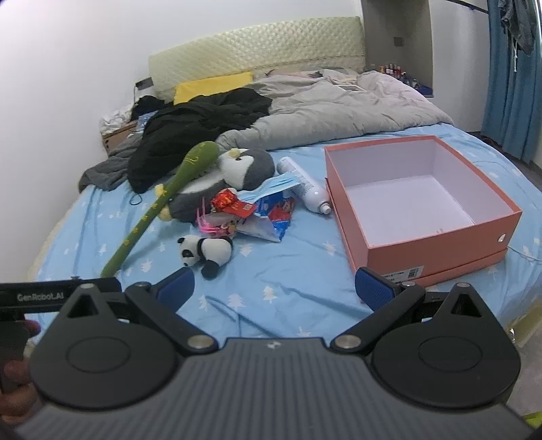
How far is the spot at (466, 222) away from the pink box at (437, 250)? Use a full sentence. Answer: The segment joining the spot at (466, 222) and the pink box at (437, 250) has a length of 0.23m.
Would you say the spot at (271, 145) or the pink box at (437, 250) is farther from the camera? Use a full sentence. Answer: From the camera's viewpoint, the farther of the spot at (271, 145) and the pink box at (437, 250) is the spot at (271, 145).
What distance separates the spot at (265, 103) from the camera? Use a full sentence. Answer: In this image, the depth of the spot at (265, 103) is roughly 1.02m.
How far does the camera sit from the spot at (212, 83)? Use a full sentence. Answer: Along the camera's viewing axis, the spot at (212, 83) is 1.76m out.
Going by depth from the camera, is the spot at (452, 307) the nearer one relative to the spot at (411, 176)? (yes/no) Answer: yes
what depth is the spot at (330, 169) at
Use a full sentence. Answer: From the look of it, the spot at (330, 169) is 0.52m from the camera.
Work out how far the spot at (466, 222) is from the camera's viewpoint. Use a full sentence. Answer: The estimated depth of the spot at (466, 222) from the camera is 0.43m.
